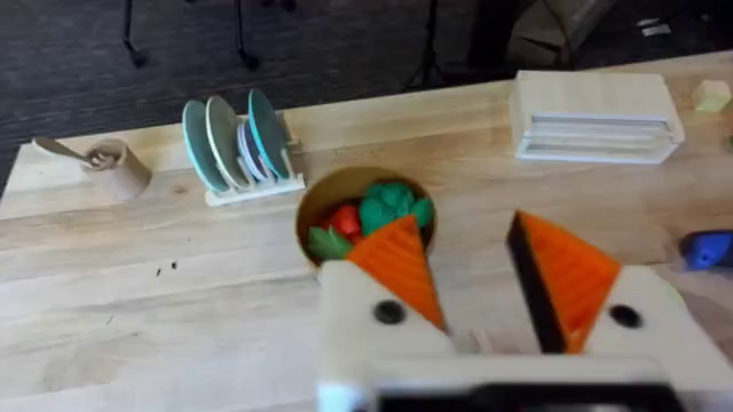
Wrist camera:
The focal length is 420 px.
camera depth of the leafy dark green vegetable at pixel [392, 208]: 41 cm
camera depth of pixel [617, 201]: 51 cm
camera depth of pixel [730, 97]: 55 cm
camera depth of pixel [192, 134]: 46 cm
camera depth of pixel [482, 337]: 44 cm
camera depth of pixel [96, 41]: 221 cm
